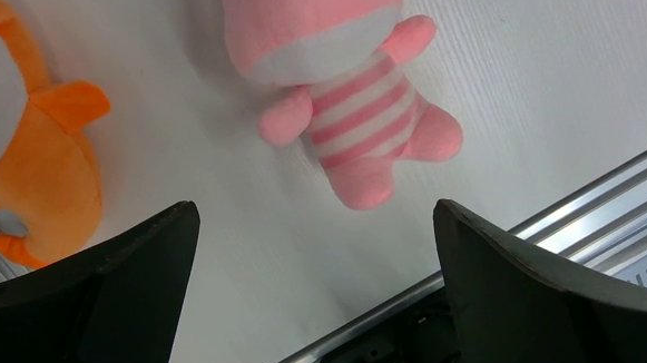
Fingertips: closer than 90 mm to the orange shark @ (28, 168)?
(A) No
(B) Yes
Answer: (A)
